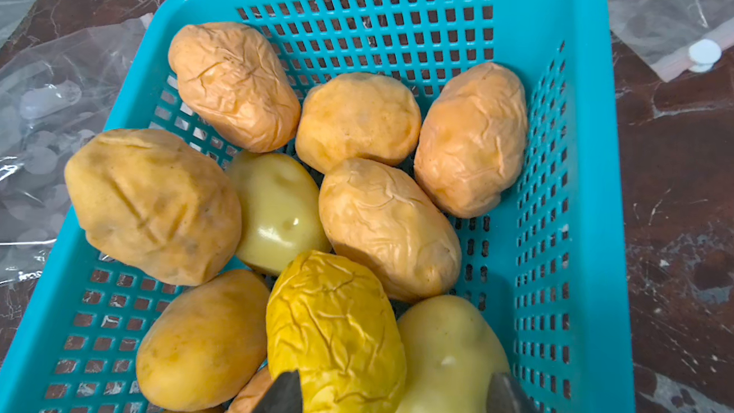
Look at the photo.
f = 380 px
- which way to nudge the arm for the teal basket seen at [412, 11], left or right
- Right
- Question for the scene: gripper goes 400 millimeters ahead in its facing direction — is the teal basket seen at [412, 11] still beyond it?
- No
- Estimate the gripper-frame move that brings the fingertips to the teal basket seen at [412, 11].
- Right by 11 millimeters / up by 67 millimeters / forward by 181 millimeters
